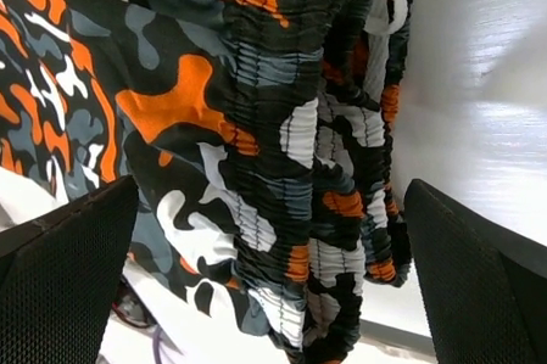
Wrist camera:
> Estimate the distance from the camera to the elastic waistband at (290, 145). Tell me briefly.
Roughly 129 millimetres.
